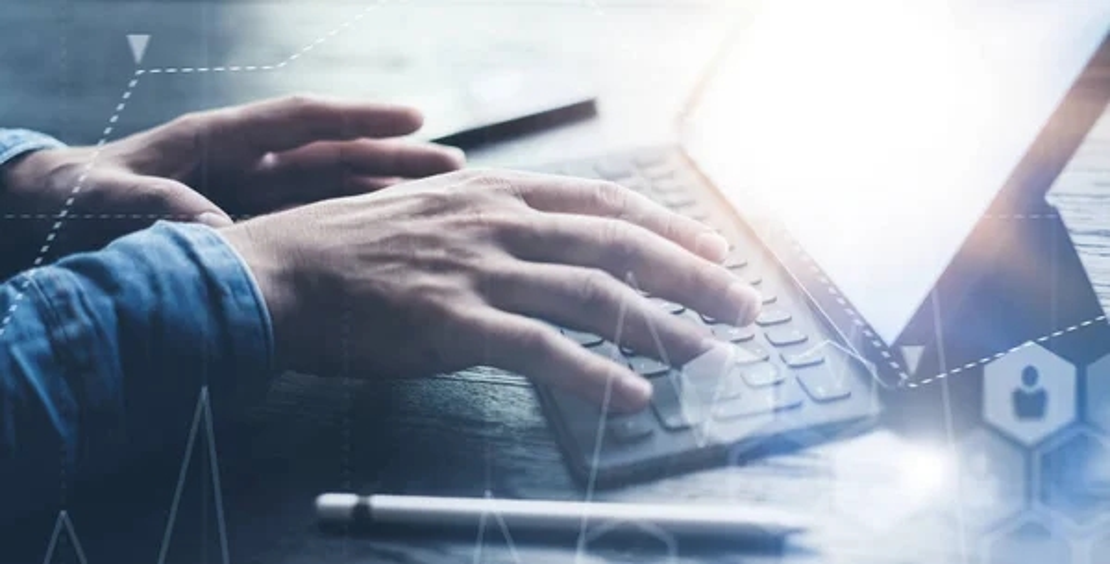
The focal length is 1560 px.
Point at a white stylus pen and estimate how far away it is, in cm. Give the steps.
Position in the image: (554, 516)
Endpoints: (317, 509), (809, 524)
Apparent span = sqrt((809 - 317)^2 + (524 - 509)^2) = 492 px
True span ≈ 17.0 cm
Distance from the camera = focal length * true span / apparent span = 1560 * 17.0 / 492 = 53.9 cm
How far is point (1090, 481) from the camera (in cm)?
54.3
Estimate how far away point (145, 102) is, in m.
0.805
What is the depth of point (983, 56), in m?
0.592
